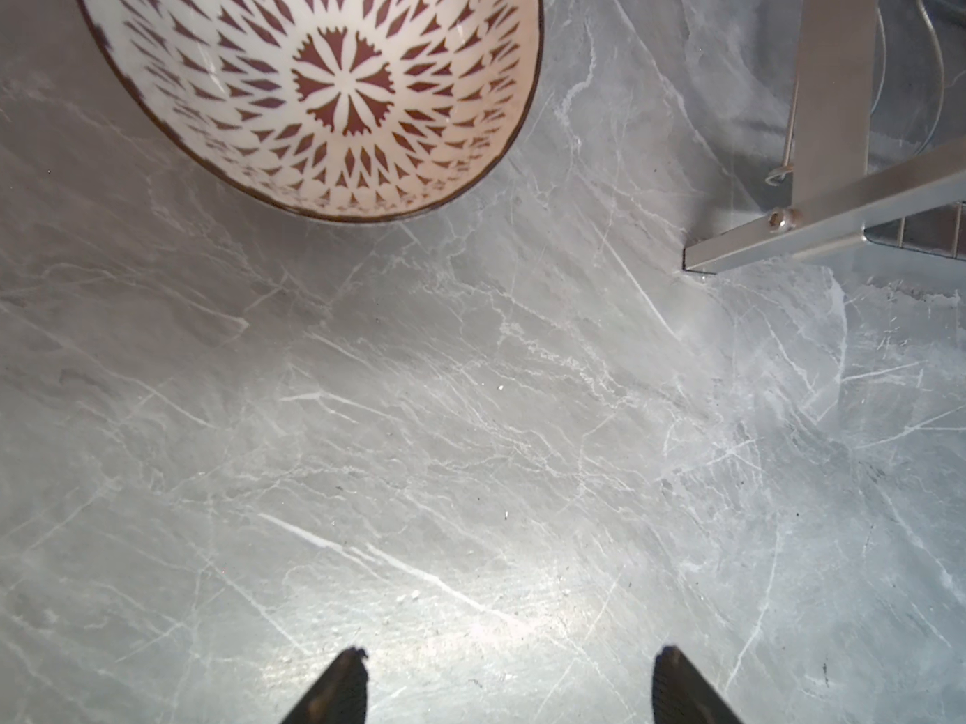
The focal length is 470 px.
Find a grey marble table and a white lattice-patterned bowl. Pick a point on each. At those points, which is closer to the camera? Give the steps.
Grey marble table: at (511, 433), depth ≈ 20.4 cm
White lattice-patterned bowl: at (323, 99), depth ≈ 16.2 cm
Compare the depths: 16.2 < 20.4
Answer: white lattice-patterned bowl
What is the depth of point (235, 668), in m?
0.176
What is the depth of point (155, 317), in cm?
16.1
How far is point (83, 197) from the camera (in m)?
0.152
